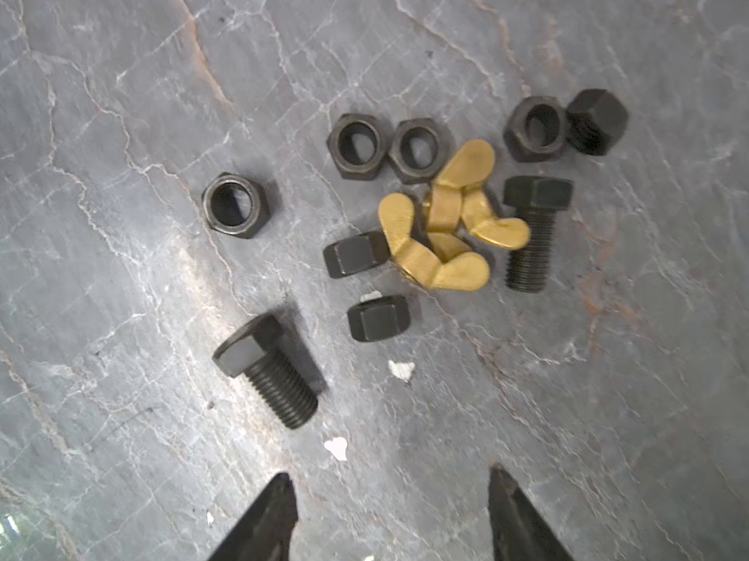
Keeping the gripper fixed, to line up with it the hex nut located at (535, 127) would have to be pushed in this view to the left.
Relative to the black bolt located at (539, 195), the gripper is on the left.
